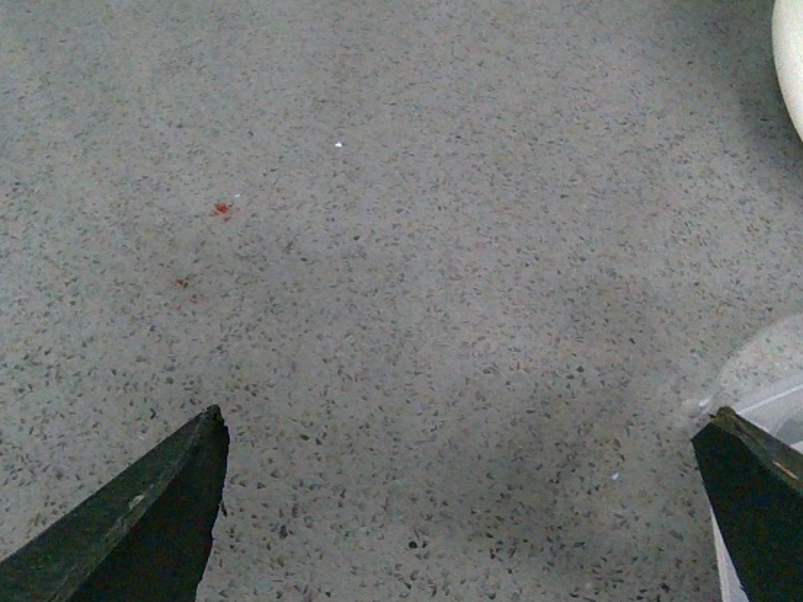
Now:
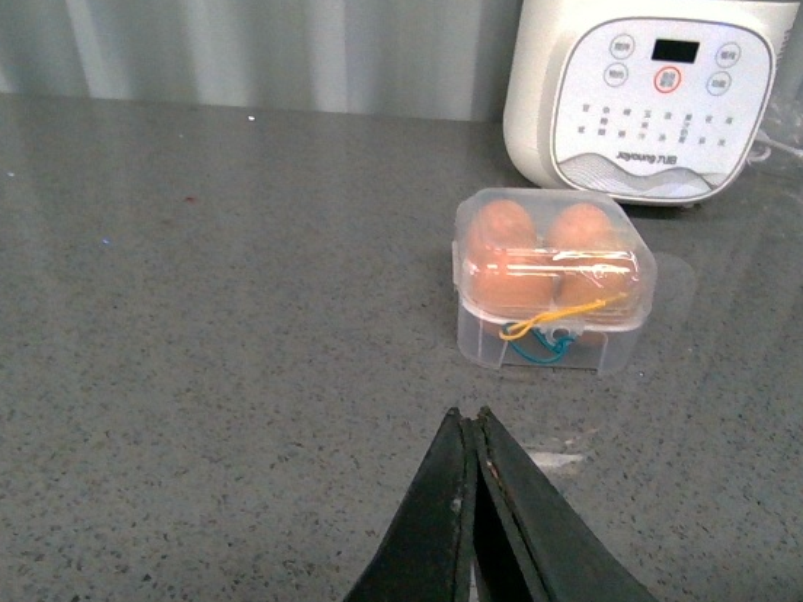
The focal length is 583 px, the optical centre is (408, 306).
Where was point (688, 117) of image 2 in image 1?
out of view
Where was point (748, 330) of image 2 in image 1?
out of view
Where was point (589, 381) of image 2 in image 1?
out of view
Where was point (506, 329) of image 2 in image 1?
out of view
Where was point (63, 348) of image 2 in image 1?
out of view
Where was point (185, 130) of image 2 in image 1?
[214, 1]
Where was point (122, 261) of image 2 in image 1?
[109, 407]
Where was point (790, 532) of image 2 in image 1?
out of view
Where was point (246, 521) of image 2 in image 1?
out of view
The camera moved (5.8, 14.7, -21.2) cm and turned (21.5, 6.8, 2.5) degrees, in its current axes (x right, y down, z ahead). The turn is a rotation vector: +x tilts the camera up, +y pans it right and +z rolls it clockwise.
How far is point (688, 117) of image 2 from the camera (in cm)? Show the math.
Match in image 1: out of view, so can't triangulate
Depth ≈ 42.8 cm
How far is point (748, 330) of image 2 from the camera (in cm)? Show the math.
Match in image 1: out of view, so can't triangulate
Depth ≈ 35.3 cm
